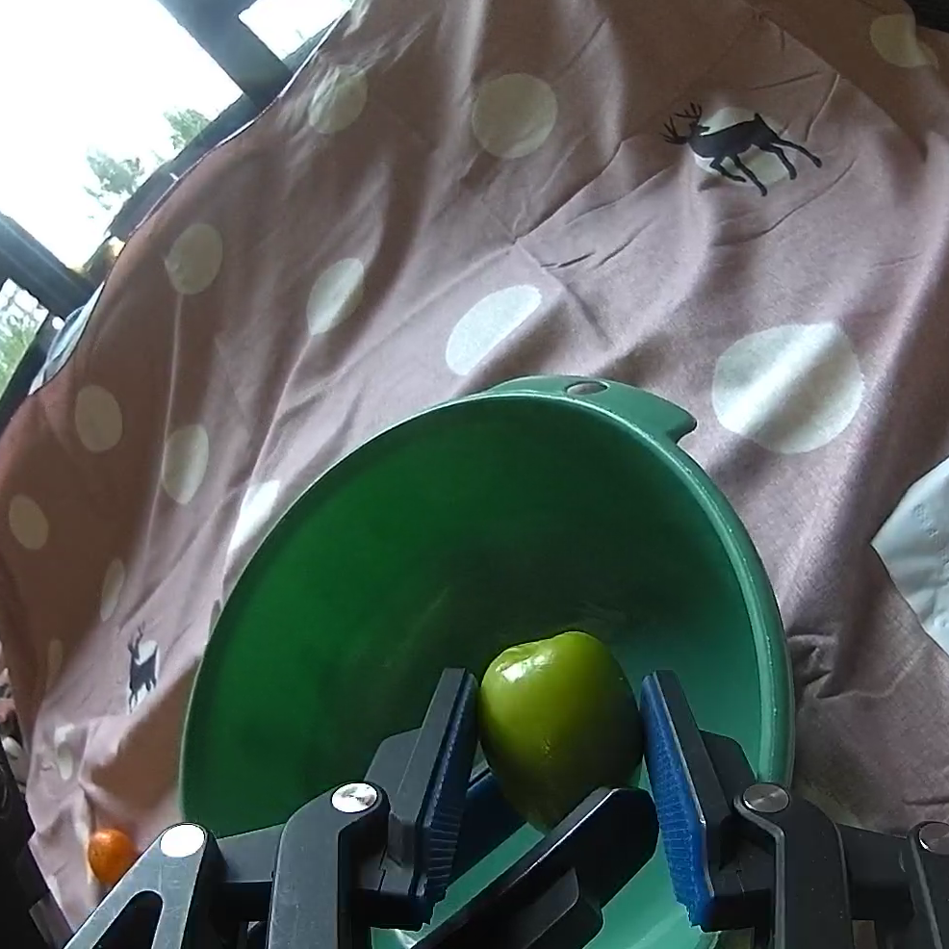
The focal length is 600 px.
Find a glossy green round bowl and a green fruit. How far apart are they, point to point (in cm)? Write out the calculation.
Glossy green round bowl: pixel (519, 511), depth ≈ 20.9 cm
Green fruit: pixel (556, 702), depth ≈ 10.7 cm
Gap across the image ≈ 4.2 cm
Depth gap = 20.9 − 10.7 = 10.2 cm
Straight-line distance = √(gap across the image² + depth gap²) = √(4.2² + 10.2²) = 11.0 cm
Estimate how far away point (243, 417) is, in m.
0.420
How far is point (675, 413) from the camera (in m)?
0.153
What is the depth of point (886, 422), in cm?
18.1
